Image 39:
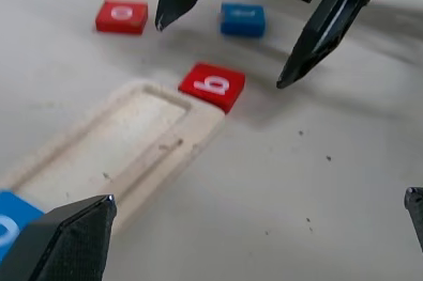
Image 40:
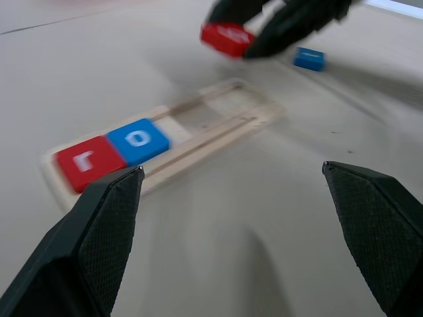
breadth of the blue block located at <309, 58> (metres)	0.03
